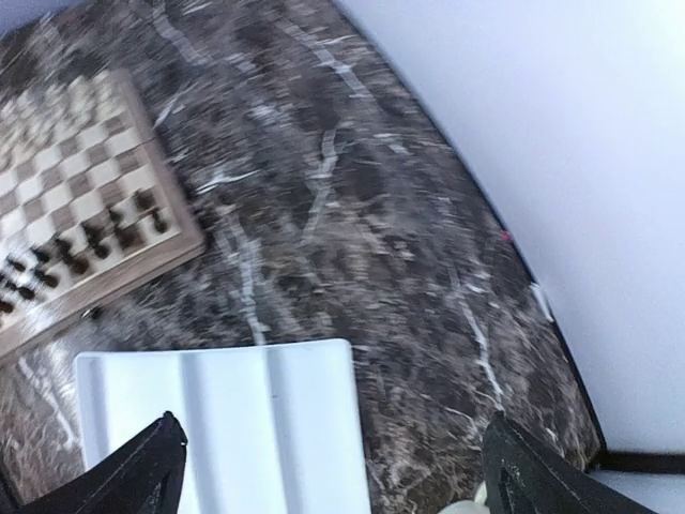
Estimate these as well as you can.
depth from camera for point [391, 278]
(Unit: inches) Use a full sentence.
In this image, the depth of point [391, 278] is roughly 16.9 inches.

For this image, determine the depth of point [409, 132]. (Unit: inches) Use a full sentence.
The camera is separated from point [409, 132] by 20.3 inches.

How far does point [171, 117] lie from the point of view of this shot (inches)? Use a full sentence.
Relative to the camera, point [171, 117] sits at a depth of 16.4 inches.

